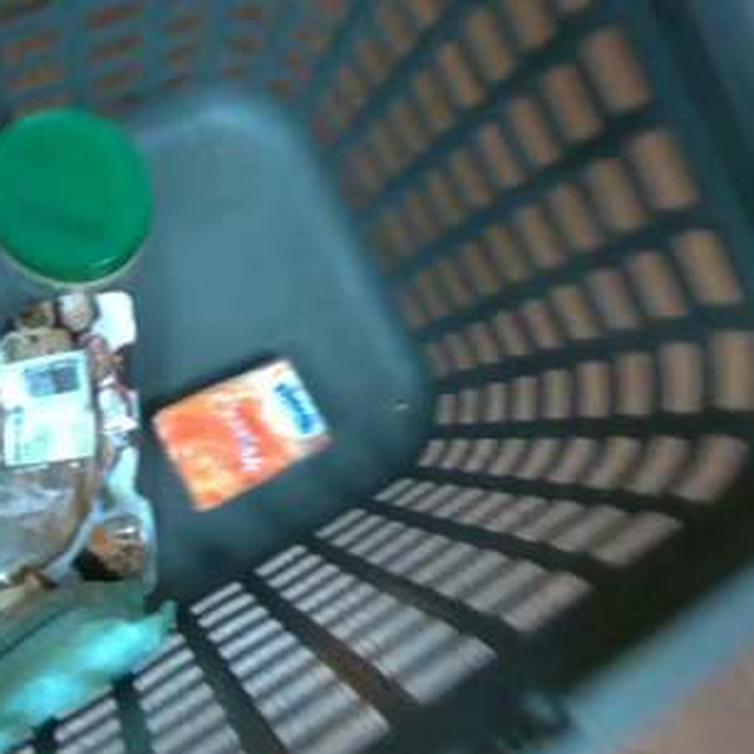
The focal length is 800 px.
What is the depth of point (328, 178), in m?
0.425
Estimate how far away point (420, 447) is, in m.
0.437
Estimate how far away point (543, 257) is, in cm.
31.9
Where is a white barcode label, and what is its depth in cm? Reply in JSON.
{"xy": [40, 383], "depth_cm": 34.6}
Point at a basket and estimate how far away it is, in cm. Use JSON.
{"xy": [523, 210], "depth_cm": 31.5}
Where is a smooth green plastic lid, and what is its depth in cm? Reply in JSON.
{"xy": [70, 195], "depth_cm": 31.7}
